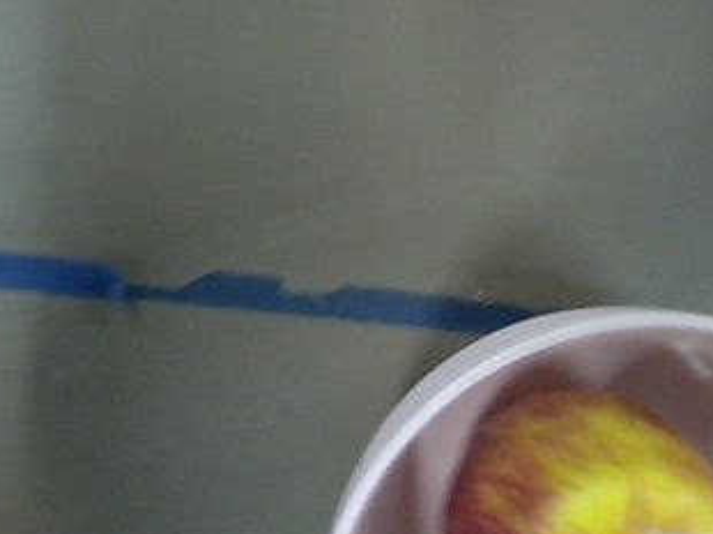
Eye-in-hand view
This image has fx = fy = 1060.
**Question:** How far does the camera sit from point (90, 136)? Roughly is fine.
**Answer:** About 281 mm from the camera.

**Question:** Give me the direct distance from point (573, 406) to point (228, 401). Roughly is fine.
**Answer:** 96 mm

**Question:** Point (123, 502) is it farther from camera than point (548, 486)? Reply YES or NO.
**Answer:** YES.

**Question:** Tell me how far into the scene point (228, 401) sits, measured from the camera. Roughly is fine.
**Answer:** It's about 300 mm away.

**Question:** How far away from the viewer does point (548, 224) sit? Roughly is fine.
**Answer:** 299 mm from the camera.

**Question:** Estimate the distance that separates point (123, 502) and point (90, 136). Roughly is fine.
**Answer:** Close to 102 mm.

